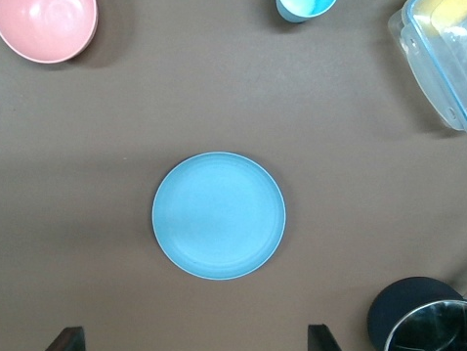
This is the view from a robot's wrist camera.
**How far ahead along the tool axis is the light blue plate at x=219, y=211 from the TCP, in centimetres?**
42.0

